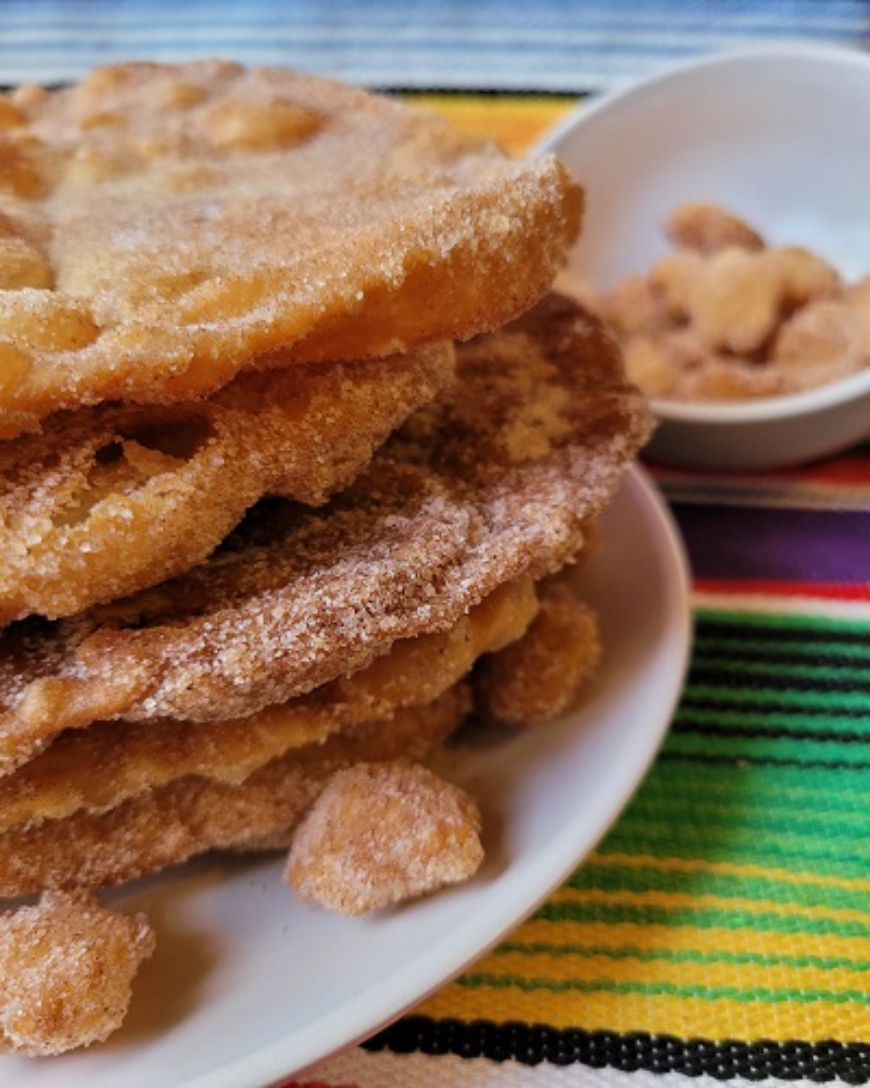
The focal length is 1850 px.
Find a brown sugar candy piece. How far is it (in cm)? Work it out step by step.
Location: (383, 838)
Edges: (288, 867), (477, 812)
Apparent size = √((477 - 288)² + (867 - 812)²) = 197 px
Actual size ≈ 2.9 cm
Distance from the camera = focal length × actual size / apparent size = 1850 × 2.9 / 197 = 27.2 cm
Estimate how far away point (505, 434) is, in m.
0.300
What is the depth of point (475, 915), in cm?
26.7
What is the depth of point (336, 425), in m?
0.269
